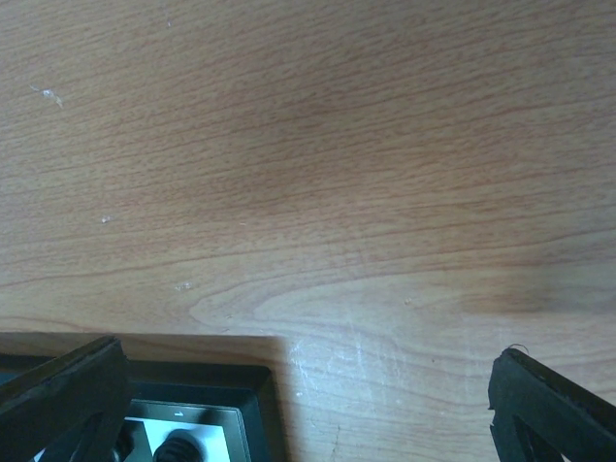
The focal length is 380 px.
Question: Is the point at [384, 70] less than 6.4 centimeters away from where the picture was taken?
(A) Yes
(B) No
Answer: (B) No

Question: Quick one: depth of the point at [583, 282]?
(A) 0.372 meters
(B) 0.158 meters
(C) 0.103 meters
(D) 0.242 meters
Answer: (C) 0.103 meters

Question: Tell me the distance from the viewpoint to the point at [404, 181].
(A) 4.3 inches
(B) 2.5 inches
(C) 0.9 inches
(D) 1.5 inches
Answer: (A) 4.3 inches

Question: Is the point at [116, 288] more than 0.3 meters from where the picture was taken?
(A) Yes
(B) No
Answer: (B) No

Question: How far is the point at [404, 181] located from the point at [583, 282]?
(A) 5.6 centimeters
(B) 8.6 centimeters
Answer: (A) 5.6 centimeters

